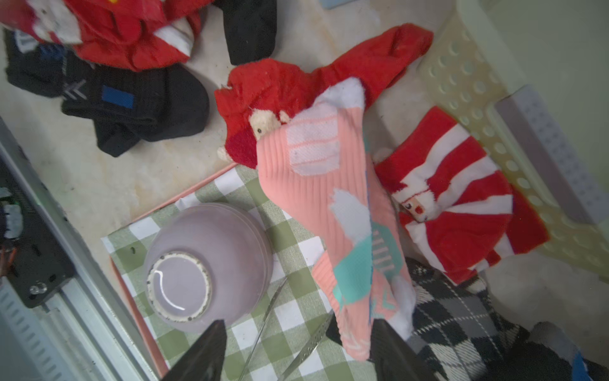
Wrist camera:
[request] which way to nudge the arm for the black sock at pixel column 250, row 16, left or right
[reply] left
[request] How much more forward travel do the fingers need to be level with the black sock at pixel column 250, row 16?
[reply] 16.3 cm
